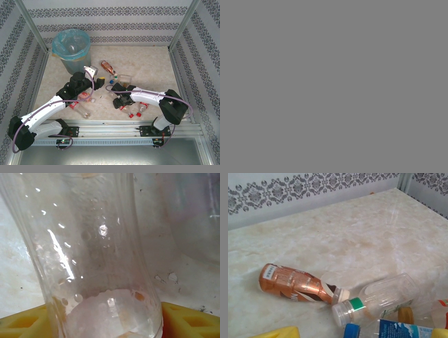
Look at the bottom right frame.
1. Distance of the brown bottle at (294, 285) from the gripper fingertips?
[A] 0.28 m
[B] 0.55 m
[A] 0.28 m
